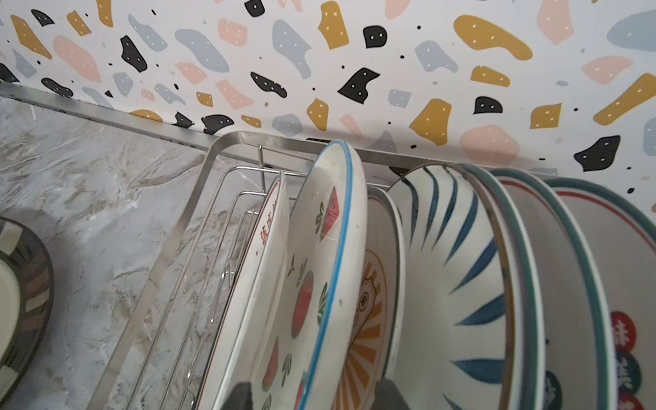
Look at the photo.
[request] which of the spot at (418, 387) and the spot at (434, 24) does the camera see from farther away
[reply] The spot at (434, 24)
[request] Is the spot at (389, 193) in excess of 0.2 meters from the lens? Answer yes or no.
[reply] Yes
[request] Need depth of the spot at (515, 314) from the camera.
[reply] 0.132 meters
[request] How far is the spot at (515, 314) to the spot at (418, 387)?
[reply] 0.067 meters
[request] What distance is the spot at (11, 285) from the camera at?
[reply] 0.320 meters
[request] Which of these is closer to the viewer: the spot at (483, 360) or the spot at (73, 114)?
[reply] The spot at (483, 360)
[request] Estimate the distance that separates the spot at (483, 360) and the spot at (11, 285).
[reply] 0.392 meters
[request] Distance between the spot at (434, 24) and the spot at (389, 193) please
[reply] 0.149 meters
